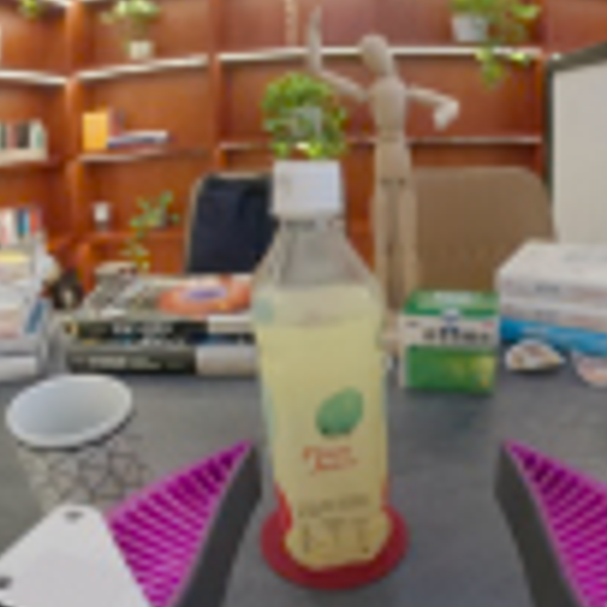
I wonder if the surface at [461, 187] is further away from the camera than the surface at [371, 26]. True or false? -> False
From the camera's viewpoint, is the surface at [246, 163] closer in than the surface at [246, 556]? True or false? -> False
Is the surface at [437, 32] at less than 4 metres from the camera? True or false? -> True
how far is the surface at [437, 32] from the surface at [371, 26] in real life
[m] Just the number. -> 0.33
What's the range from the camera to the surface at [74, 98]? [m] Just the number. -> 2.30
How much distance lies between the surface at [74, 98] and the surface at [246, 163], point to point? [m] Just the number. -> 0.97
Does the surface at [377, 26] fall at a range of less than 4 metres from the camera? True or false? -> True
